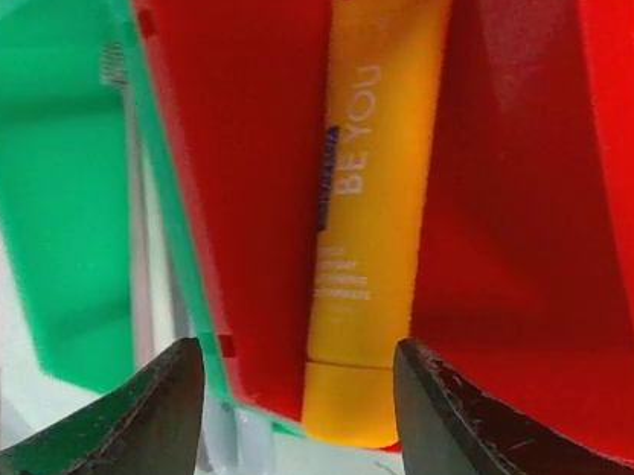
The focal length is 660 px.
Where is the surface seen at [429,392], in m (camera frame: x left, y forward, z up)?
(-0.019, 0.110, -0.026)

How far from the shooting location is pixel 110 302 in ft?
0.923

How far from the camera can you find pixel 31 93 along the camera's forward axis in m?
0.264

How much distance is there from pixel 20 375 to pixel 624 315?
42.9cm

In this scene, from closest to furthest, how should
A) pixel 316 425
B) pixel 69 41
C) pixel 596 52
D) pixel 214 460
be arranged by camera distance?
pixel 596 52 < pixel 316 425 < pixel 214 460 < pixel 69 41

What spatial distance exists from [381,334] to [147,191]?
0.138 metres

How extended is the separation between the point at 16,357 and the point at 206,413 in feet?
0.997

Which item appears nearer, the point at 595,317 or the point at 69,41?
the point at 595,317

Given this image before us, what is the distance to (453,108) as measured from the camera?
0.675 feet

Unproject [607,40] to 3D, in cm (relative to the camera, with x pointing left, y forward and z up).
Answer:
(-4.6, 10.7, 3.1)

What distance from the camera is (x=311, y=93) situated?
0.204 m

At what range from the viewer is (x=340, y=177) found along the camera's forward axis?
192mm

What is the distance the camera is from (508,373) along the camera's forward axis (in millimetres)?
206

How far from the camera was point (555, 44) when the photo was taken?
0.182 m

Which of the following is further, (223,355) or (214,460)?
(214,460)

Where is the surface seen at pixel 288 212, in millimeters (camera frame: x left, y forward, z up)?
(9, 196, 7)

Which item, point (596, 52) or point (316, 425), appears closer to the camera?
point (596, 52)

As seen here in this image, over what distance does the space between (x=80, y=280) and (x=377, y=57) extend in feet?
0.518

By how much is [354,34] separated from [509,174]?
6.3 cm

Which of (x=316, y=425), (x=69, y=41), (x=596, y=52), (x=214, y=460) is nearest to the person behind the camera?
(x=596, y=52)

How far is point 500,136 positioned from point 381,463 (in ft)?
0.459

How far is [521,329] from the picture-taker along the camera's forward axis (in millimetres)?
207

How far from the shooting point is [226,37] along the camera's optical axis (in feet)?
0.602
